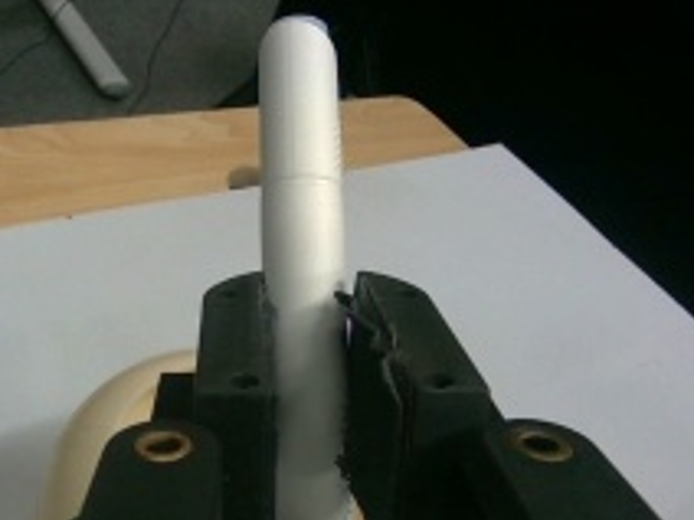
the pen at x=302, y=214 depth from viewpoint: 5 inches
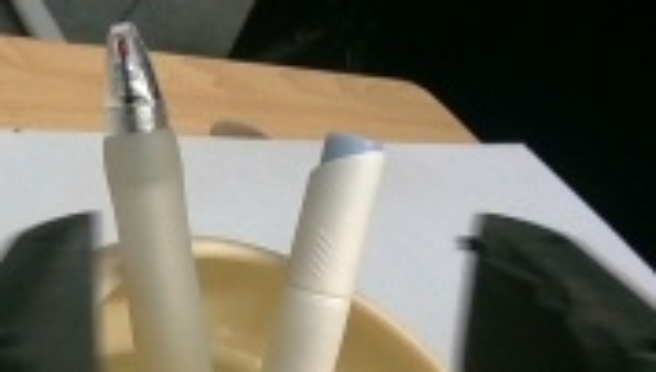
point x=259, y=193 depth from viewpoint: 14 inches
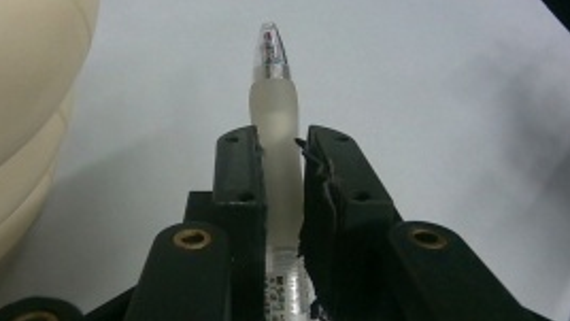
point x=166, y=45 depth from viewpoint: 8 inches
